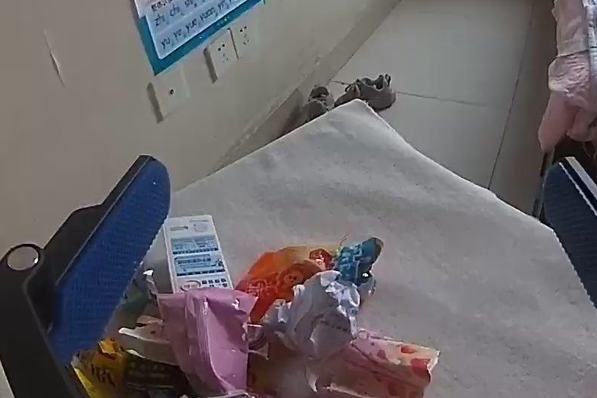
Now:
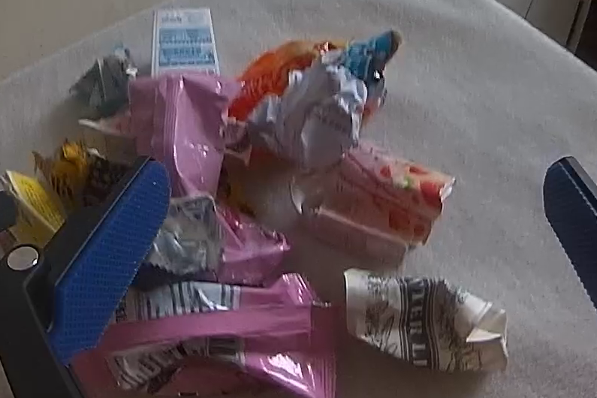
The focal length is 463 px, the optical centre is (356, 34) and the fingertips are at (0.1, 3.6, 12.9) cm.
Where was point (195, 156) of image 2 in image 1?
[226, 359]
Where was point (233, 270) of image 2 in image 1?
out of view
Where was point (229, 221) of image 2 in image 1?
out of view
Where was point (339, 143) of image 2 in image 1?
[341, 339]
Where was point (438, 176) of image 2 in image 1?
[425, 351]
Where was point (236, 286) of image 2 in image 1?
out of view
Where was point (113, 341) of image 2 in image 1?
out of view
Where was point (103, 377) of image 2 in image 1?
out of view
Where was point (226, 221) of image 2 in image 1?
out of view
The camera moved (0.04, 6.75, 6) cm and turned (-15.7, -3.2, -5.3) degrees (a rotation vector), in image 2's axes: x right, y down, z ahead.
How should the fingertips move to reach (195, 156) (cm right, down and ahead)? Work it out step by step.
In image 1: (226, 359)
Lens distortion: too large to triangulate
Depth ≈ 23.3 cm
Right of the camera ≈ -8.7 cm
Down from the camera ≈ 6.6 cm
Offset = (right, down, depth) - fingertips = (-8.7, 6.6, 23.3) - (0.1, 3.6, 12.9) = (-8.8, 3.0, 10.4) cm
Is that point where the fingertips would close? no
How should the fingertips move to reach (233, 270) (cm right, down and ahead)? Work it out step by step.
In image 1: out of view, so can't triangulate
Depth ≈ 20.9 cm
Right of the camera ≈ -6.3 cm
Down from the camera ≈ 12.1 cm
Offset = (right, down, depth) - fingertips = (-6.3, 12.1, 20.9) - (0.1, 3.6, 12.9) = (-6.4, 8.5, 8.0) cm
Is that point where the fingertips would close? no
